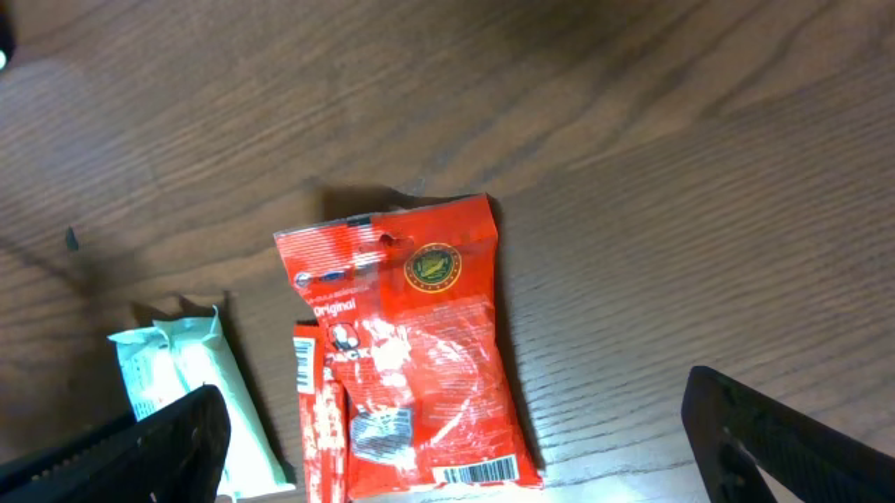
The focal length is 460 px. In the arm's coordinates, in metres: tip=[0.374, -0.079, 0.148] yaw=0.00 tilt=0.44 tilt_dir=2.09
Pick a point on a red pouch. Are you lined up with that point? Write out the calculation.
Red pouch: at (322, 391)
Where the gripper would land: (510, 299)
Error right in the image: about -0.110 m
Error up in the image: about -0.059 m
Image right, in the arm's axes = (cos(yaw), sin(yaw)) = (cos(0.00), sin(0.00)) = (1.000, 0.000)
Image up, in the arm's axes = (-sin(yaw), cos(yaw)) = (0.000, 1.000)
Move = error right * image right + error up * image up = -0.110 * (1.000, 0.000) + (-0.059) * (0.000, 1.000) = (-0.110, -0.059) m
Target = tip + move = (0.374, -0.079) + (-0.110, -0.059) = (0.264, -0.138) m
Distance to move = sqrt((-0.110)^2 + (-0.059)^2) = 0.125 m
Lined up (within 0.02 m)? 0.125 >= 0.02, so no
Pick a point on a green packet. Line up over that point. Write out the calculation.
Green packet: at (175, 355)
Where the gripper would land: (510, 299)
Error right in the image: about -0.199 m
Error up in the image: about -0.040 m
Image right, in the arm's axes = (cos(yaw), sin(yaw)) = (cos(0.00), sin(0.00)) = (1.000, 0.000)
Image up, in the arm's axes = (-sin(yaw), cos(yaw)) = (0.000, 1.000)
Move = error right * image right + error up * image up = -0.199 * (1.000, 0.000) + (-0.040) * (0.000, 1.000) = (-0.199, -0.040) m
Target = tip + move = (0.374, -0.079) + (-0.199, -0.040) = (0.175, -0.119) m
Distance to move = sqrt((-0.199)^2 + (-0.040)^2) = 0.203 m
Lined up already (within 0.02 m)? 0.203 >= 0.02, so no
